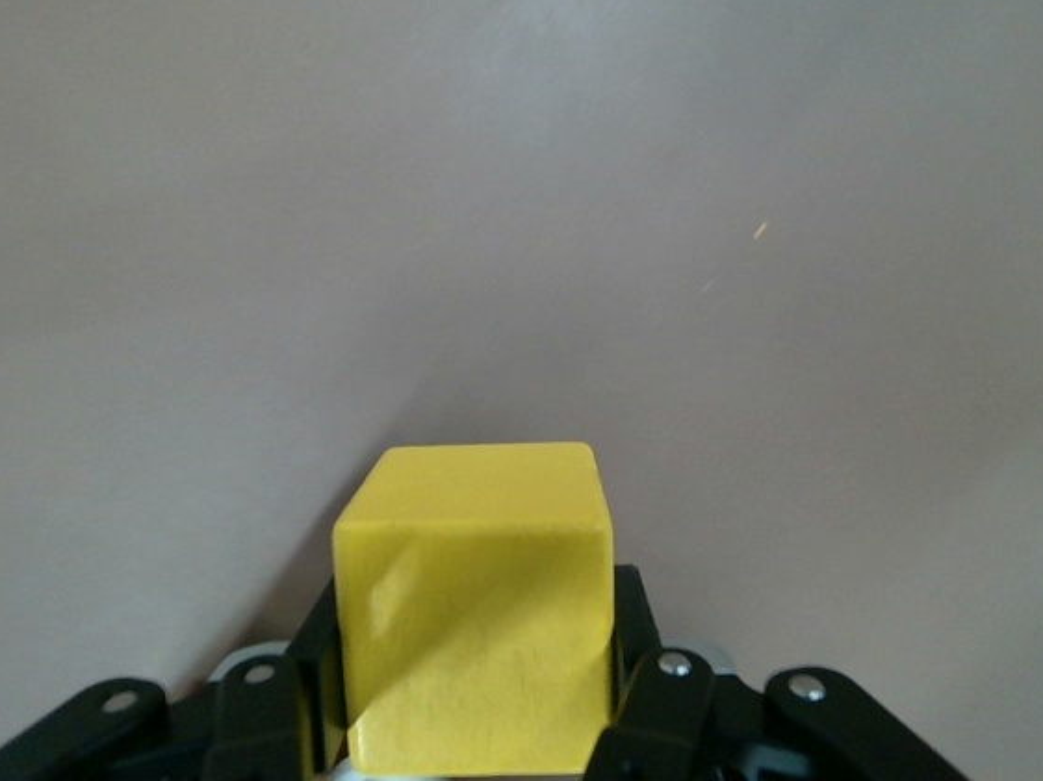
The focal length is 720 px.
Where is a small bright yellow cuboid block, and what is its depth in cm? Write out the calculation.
Position in the image: (474, 550)
Endpoints: (340, 613), (613, 606)
Span in the image = sqrt((613 - 340)^2 + (613 - 606)^2) = 273 px
True span: about 4.8 cm
Depth = focal length * true span / span in the image = 720 * 4.8 / 273 = 12.7 cm
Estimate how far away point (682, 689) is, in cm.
10.8
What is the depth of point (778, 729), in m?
0.104
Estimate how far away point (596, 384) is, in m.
0.441
